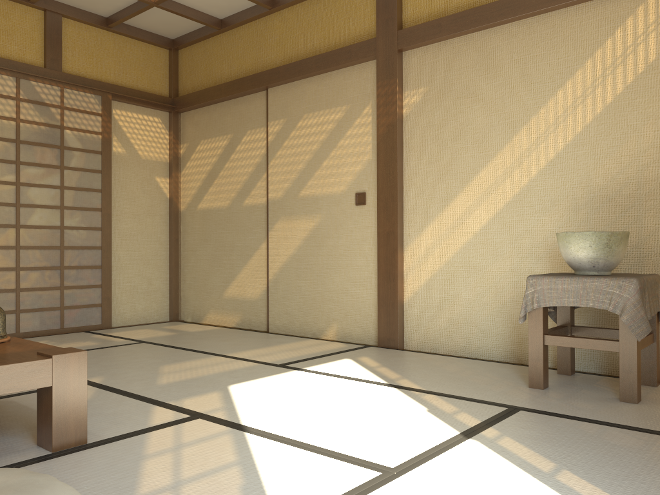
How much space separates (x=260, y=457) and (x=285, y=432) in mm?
279

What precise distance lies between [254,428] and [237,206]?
346cm

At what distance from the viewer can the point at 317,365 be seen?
3634mm

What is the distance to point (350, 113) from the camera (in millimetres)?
4622

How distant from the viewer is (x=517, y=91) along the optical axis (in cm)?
372

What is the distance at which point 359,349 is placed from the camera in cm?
420

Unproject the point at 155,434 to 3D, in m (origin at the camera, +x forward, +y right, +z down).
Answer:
(2.26, -0.69, 0.74)

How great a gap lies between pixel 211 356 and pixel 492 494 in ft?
8.61

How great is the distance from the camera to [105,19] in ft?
18.0

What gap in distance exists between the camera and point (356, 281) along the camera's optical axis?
457 cm

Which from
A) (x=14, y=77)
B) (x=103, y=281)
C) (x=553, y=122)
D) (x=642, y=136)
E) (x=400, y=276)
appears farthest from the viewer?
(x=103, y=281)

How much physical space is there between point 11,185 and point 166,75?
2065 millimetres

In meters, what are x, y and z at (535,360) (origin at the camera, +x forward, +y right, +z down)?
(2.98, 1.07, 0.59)

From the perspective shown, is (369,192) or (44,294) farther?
(44,294)

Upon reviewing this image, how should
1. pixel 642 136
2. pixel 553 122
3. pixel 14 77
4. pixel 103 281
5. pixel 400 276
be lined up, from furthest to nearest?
pixel 103 281 → pixel 14 77 → pixel 400 276 → pixel 553 122 → pixel 642 136

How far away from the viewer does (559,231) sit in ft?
11.6

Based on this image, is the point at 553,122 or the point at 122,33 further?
the point at 122,33

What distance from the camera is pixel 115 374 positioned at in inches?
133

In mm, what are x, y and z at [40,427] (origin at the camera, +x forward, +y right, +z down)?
(2112, -1068, 666)

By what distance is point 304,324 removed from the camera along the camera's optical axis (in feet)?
16.2

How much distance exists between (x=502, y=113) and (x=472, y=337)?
1521 millimetres

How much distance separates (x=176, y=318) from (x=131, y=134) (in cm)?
196
